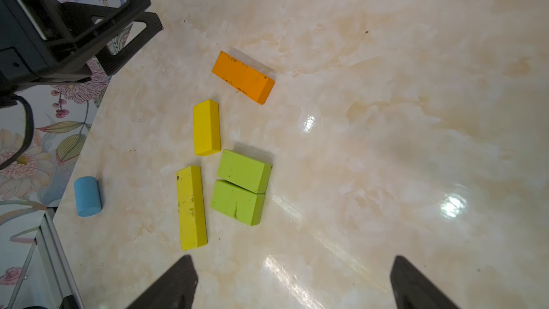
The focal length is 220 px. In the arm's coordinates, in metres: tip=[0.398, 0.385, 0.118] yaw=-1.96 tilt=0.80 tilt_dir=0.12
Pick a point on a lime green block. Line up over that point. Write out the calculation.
Lime green block: at (235, 202)
Where the gripper would land: (351, 238)
Error right in the picture: about -0.117 m
Error up in the picture: about 0.027 m
Picture right, in the arm's axes = (cos(yaw), sin(yaw)) = (cos(-1.96), sin(-1.96)) = (-0.379, -0.925)
Picture up, in the arm's axes = (-sin(yaw), cos(yaw)) = (0.925, -0.379)
Move = error right * picture right + error up * picture up = -0.117 * (-0.379, -0.925) + 0.027 * (0.925, -0.379) = (0.069, 0.098) m
New position = tip + move = (0.398, 0.385) + (0.069, 0.098) = (0.467, 0.483) m
Distance to move = sqrt(0.069^2 + 0.098^2) = 0.120 m
Lined up before the move (within 0.02 m)? 0.120 >= 0.02, so no
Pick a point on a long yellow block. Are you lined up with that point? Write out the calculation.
Long yellow block: at (206, 110)
Where the gripper would land: (351, 238)
Error right in the picture: about -0.168 m
Error up in the picture: about 0.129 m
Picture right, in the arm's axes = (cos(yaw), sin(yaw)) = (cos(-1.96), sin(-1.96)) = (-0.379, -0.925)
Picture up, in the arm's axes = (-sin(yaw), cos(yaw)) = (0.925, -0.379)
Move = error right * picture right + error up * picture up = -0.168 * (-0.379, -0.925) + 0.129 * (0.925, -0.379) = (0.183, 0.107) m
New position = tip + move = (0.398, 0.385) + (0.183, 0.107) = (0.581, 0.492) m
Distance to move = sqrt(0.183^2 + 0.107^2) = 0.212 m
Lined up (within 0.02 m)? 0.212 >= 0.02, so no
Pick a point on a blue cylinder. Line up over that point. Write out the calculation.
Blue cylinder: at (85, 185)
Where the gripper would land: (351, 238)
Error right in the picture: about -0.439 m
Error up in the picture: about 0.047 m
Picture right, in the arm's axes = (cos(yaw), sin(yaw)) = (cos(-1.96), sin(-1.96)) = (-0.379, -0.925)
Picture up, in the arm's axes = (-sin(yaw), cos(yaw)) = (0.925, -0.379)
Move = error right * picture right + error up * picture up = -0.439 * (-0.379, -0.925) + 0.047 * (0.925, -0.379) = (0.210, 0.388) m
New position = tip + move = (0.398, 0.385) + (0.210, 0.388) = (0.608, 0.773) m
Distance to move = sqrt(0.210^2 + 0.388^2) = 0.441 m
Lined up before the move (within 0.02 m)? 0.441 >= 0.02, so no
